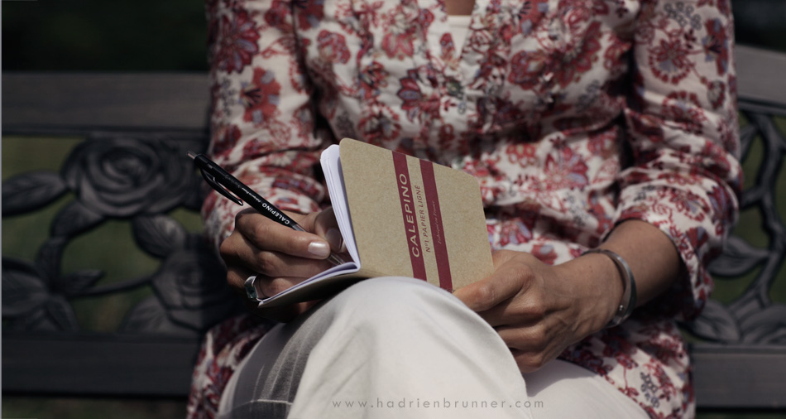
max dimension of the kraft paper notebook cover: 158 millimetres.
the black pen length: 136 millimetres.
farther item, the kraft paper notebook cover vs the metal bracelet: The metal bracelet.
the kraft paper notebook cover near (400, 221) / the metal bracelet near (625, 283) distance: 225 millimetres.
